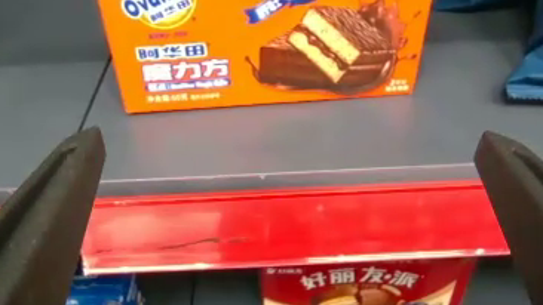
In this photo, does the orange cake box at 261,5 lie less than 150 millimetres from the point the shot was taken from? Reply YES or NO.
NO

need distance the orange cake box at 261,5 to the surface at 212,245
131 millimetres

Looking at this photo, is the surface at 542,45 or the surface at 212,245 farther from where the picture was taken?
the surface at 542,45

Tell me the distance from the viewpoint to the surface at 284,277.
596 millimetres

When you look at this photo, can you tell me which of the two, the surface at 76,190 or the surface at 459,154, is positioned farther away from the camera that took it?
the surface at 459,154

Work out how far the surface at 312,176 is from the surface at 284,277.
373 millimetres

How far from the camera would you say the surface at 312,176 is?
251 millimetres

